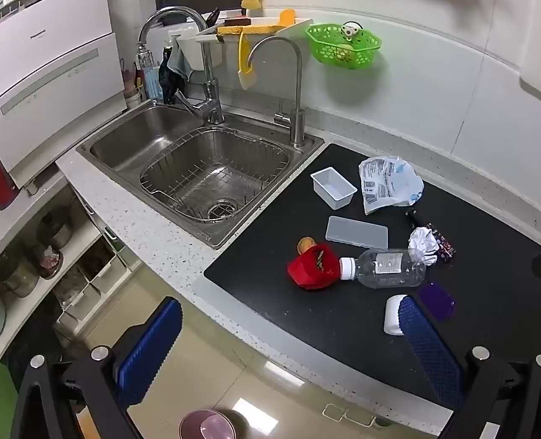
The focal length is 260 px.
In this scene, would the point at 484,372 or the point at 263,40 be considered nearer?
the point at 484,372

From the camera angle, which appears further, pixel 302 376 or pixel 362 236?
pixel 362 236

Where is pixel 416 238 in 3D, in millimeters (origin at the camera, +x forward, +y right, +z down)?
(376, 237, 30)

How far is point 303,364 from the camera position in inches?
11.71

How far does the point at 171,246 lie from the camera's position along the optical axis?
43.2cm

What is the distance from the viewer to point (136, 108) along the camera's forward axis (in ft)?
2.935

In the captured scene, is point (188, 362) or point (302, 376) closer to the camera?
point (302, 376)

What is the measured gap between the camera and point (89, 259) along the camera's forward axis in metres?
1.143

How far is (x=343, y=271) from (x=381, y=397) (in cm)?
18.5

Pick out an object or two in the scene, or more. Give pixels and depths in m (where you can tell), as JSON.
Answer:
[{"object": "clear plastic bottle", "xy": [385, 268]}, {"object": "pink bin", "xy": [207, 434], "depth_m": 0.775}, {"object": "white roll", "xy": [394, 316]}, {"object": "crumpled white paper ball", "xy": [423, 244], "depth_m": 0.364}, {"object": "steel sink", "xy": [153, 138], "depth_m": 0.953}, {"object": "crumpled white-and-blue plastic bag", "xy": [390, 185], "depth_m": 0.464}]

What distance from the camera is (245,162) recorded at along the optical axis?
2.366 ft

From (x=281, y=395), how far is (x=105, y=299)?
100.9 cm

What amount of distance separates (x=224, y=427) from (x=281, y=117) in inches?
44.40

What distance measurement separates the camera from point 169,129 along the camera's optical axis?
941 mm

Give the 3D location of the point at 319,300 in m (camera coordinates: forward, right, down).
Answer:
(0.356, 0.070, 0.117)

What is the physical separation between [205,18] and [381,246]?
0.832 metres

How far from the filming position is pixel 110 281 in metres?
1.161

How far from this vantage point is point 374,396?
25.6 centimetres
